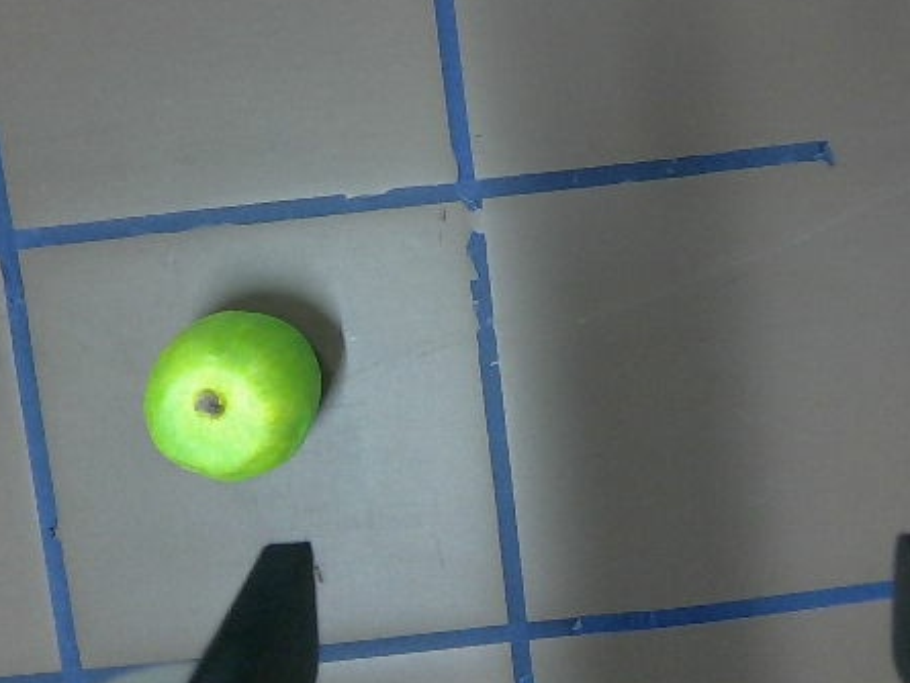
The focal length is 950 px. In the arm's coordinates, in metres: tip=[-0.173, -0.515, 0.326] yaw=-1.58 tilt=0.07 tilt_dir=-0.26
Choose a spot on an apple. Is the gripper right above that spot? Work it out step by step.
Apple: pixel (230, 403)
Where the gripper would land: (544, 299)
Gap right in the image ≈ -0.144 m
Gap up in the image ≈ -0.035 m
Image right, in the arm's axes = (cos(yaw), sin(yaw)) = (cos(-1.58), sin(-1.58)) = (-0.009, -1.000)
Image up, in the arm's axes = (-sin(yaw), cos(yaw)) = (1.000, -0.009)
Move = gap right × image right + gap up × image up = -0.144 × (-0.009, -1.000) + (-0.035) × (1.000, -0.009) = (-0.034, 0.144) m
Target = tip + move = (-0.173, -0.515) + (-0.034, 0.144) = (-0.207, -0.371) m
Distance to move = √((-0.034)² + 0.144²) = 0.148 m
Lined up (within 0.02 m)? 0.148 ≥ 0.02, so no
